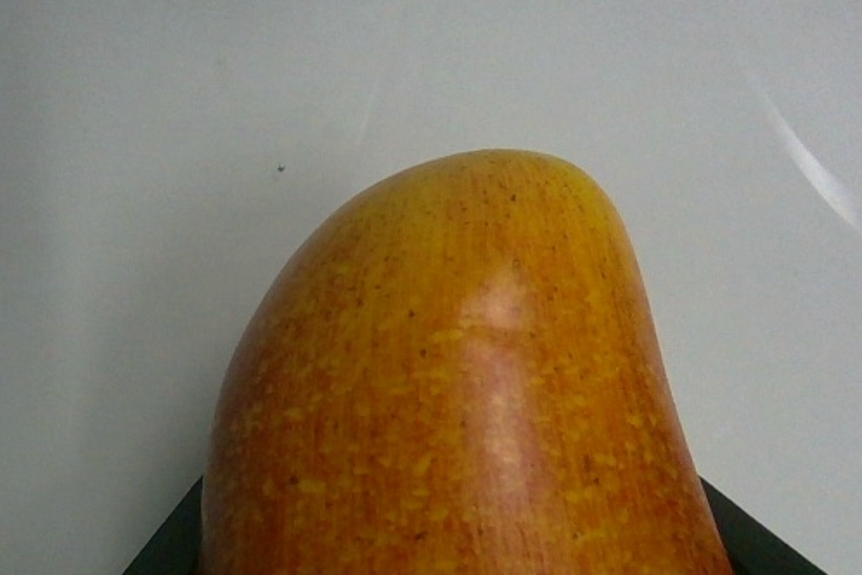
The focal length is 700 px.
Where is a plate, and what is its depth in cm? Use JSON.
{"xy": [68, 158], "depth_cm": 13.2}
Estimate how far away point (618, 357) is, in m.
0.068
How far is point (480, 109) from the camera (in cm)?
15.4
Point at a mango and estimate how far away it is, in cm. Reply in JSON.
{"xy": [464, 468], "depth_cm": 5.9}
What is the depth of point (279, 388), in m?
0.067
